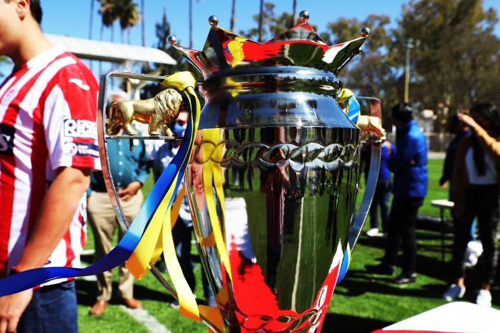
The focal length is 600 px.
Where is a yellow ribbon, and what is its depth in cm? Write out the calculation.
Position in the image: (168, 220)
Endpoints: (178, 72), (182, 314)
Size in pixels = sqrt((182 - 178)**2 + (314 - 72)**2) = 242 px
Real size ~ 36.3 cm
Depth = focal length * real size / size in pixels = 600 * 36.3 / 242 = 90.0 cm
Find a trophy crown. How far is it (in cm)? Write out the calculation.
Position in the image: (270, 51)
Endpoints: (173, 46), (360, 46)
Size in pixels = 360 - 173 = 187 px
Real size ~ 27.0 cm
Depth = focal length * real size / size in pixels = 600 * 27.0 / 187 = 86.6 cm
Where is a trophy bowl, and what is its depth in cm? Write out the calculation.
Position in the image: (274, 177)
Endpoints: (277, 37), (277, 329)
Size in pixels = 329 - 37 = 292 px
Real size ~ 42.6 cm
Depth = focal length * real size / size in pixels = 600 * 42.6 / 292 = 87.5 cm
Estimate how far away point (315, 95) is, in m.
0.89
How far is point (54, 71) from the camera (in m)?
1.26
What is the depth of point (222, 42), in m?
0.85
